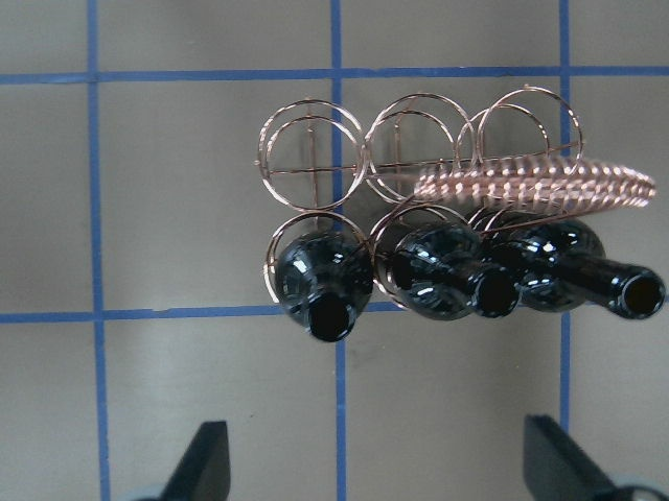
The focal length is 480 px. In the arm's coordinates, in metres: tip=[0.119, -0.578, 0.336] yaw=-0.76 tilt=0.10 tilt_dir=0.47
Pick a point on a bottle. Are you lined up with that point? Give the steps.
Bottle: pixel (558, 260)
Spot straight below the gripper: (338, 307)
Error right in the image ≈ 0.137 m
Error up in the image ≈ 0.050 m
Image right, in the arm's axes = (cos(yaw), sin(yaw)) = (cos(-0.76), sin(-0.76)) = (0.725, -0.689)
Image up, in the arm's axes = (-sin(yaw), cos(yaw)) = (0.689, 0.725)
Move = error right × image right + error up × image up = 0.137 × (0.725, -0.689) + 0.050 × (0.689, 0.725) = (0.134, -0.058) m
New position = tip + move = (0.119, -0.578) + (0.134, -0.058) = (0.253, -0.636) m
Length of the move = √(0.134² + (-0.058)²) = 0.146 m
Lined up (within 0.02 m)? 0.146 ≥ 0.02, so no
